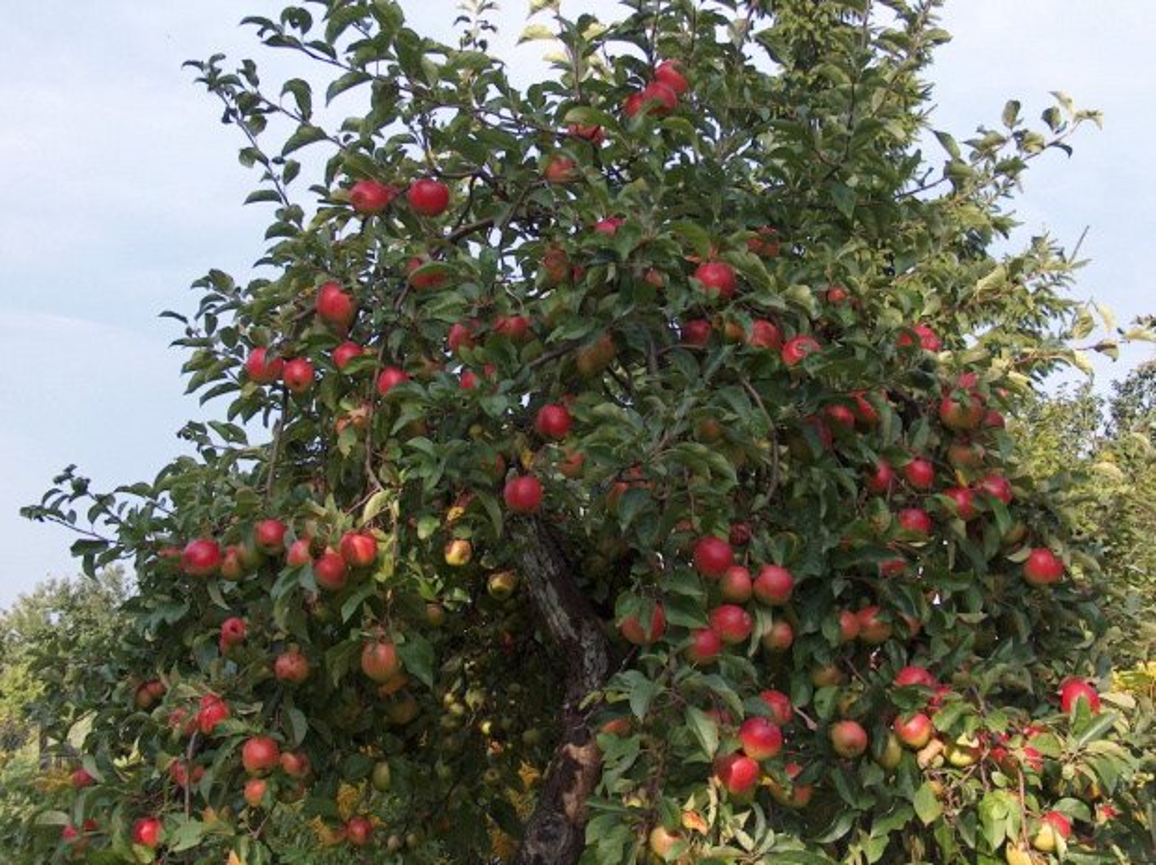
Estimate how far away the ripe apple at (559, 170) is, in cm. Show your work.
Edges: (545, 170), (575, 170)
True size ≈ 7.9 cm
Size in the image = 575 - 545 = 30 px
Focal length ≈ 970 px
Distance from the camera = focal length × true size / size in the image = 970 × 7.9 / 30 = 255.4 cm
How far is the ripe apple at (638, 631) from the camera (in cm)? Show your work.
Edges: (624, 637), (664, 616)
True size ≈ 10.1 cm
Size in the image = √((664 - 624)² + (637 - 616)²) = 45 px
Distance from the camera = focal length × true size / size in the image = 970 × 10.1 / 45 = 217.7 cm
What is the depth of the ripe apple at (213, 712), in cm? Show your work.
Edges: (209, 695), (209, 734)
True size ≈ 9.3 cm
Size in the image = 734 - 695 = 39 px
Distance from the camera = focal length × true size / size in the image = 970 × 9.3 / 39 = 231.3 cm
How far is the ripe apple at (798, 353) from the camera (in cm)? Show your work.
Edges: (783, 360), (817, 341)
True size ≈ 9.2 cm
Size in the image = √((817 - 783)² + (360 - 341)²) = 39 px
Distance from the camera = focal length × true size / size in the image = 970 × 9.2 / 39 = 228.8 cm
